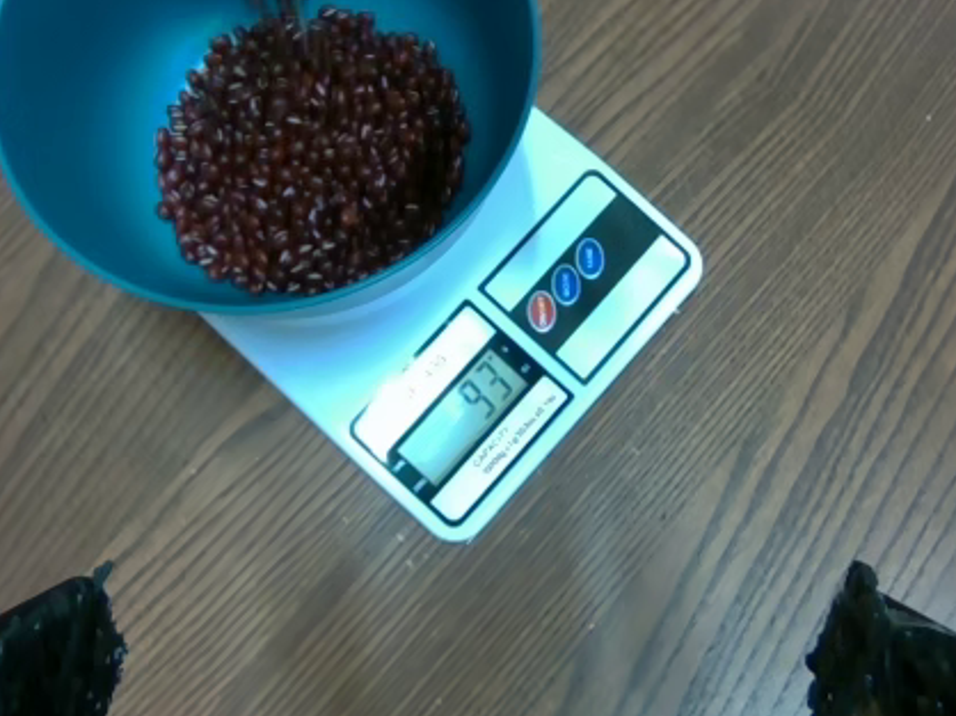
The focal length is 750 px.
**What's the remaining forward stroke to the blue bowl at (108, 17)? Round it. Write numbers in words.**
twenty-one centimetres

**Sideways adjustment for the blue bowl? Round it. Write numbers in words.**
left by thirteen centimetres

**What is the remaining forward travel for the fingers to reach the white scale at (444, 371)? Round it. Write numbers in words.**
eighteen centimetres

